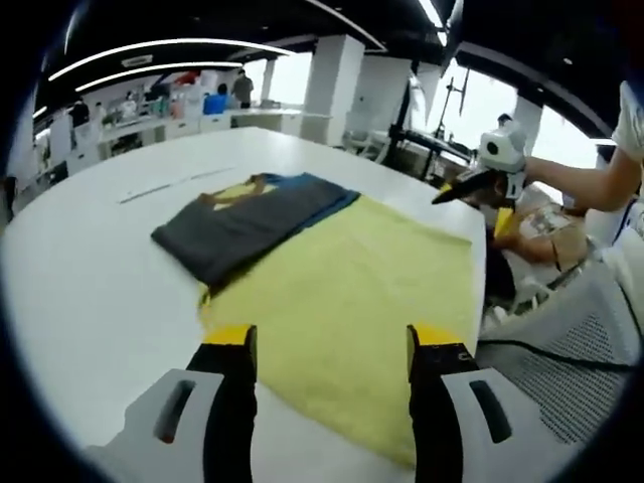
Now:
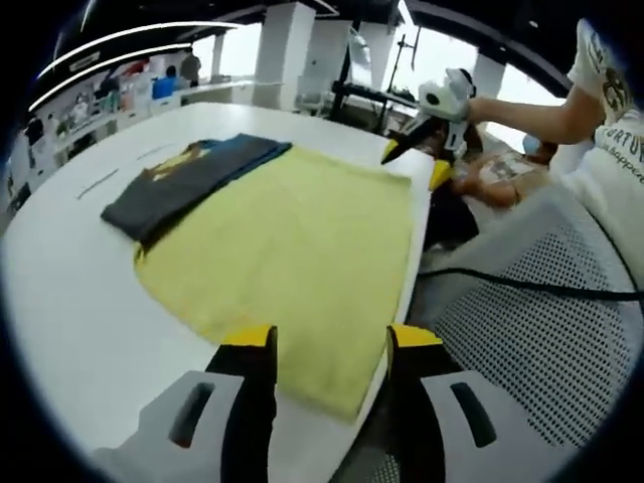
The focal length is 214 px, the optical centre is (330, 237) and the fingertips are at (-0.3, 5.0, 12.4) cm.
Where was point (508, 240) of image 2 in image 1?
[555, 318]
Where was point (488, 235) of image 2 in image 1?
[541, 311]
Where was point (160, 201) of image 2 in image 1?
[228, 239]
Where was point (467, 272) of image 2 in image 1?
[521, 344]
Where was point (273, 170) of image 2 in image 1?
[344, 220]
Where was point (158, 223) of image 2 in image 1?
[230, 268]
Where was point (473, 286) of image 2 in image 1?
[522, 356]
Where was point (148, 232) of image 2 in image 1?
[217, 276]
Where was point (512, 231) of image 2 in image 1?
[562, 309]
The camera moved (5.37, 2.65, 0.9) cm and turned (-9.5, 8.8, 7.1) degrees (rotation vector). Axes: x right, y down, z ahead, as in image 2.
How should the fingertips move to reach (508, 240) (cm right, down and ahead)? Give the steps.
In image 1: (555, 318)
Lens distortion: too large to triangulate
Depth ≈ 13.4 cm
Right of the camera ≈ 15.0 cm
Down from the camera ≈ 0.3 cm
Offset = (right, down, depth) - fingertips = (15.0, 0.3, 13.4) - (-0.3, 5.0, 12.4) = (15.3, -4.7, 1.0) cm
Between the fingers? no
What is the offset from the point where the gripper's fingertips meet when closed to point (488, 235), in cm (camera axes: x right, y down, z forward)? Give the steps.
In image 1: (541, 311)
Lens distortion: too large to triangulate
Depth ≈ 15.9 cm
Right of the camera ≈ 14.6 cm
Down from the camera ≈ -0.2 cm
Offset = (right, down, depth) - fingertips = (14.6, -0.2, 15.9) - (-0.3, 5.0, 12.4) = (14.9, -5.2, 3.5) cm
Between the fingers? no
